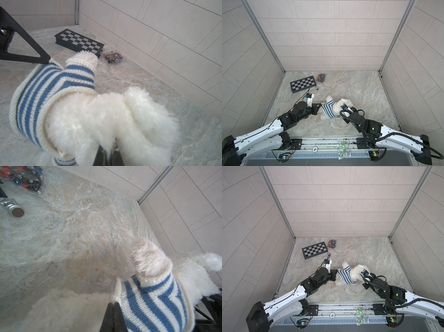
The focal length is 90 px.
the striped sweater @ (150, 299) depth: 86 millimeters.
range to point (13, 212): 229 millimeters.
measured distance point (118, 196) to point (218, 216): 548 millimeters.
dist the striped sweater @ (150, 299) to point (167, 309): 23 millimeters.
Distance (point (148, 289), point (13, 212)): 323 millimeters.
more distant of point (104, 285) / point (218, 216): Point (218, 216).
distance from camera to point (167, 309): 89 millimeters.
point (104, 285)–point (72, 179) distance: 452 millimeters.
